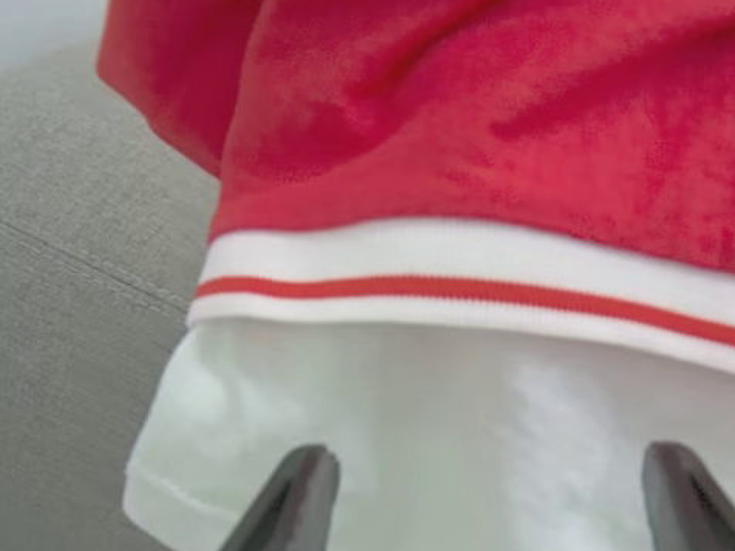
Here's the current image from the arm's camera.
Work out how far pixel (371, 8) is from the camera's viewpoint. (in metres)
0.141 metres from the camera.
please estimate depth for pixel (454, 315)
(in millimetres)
Its depth is about 122 millimetres.
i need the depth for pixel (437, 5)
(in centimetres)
Pixel (437, 5) sits about 13.9 centimetres away.
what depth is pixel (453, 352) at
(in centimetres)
Estimated at 13.5 centimetres.
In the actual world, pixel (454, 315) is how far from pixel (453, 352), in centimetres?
It's about 1.5 centimetres.
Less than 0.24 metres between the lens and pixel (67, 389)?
no
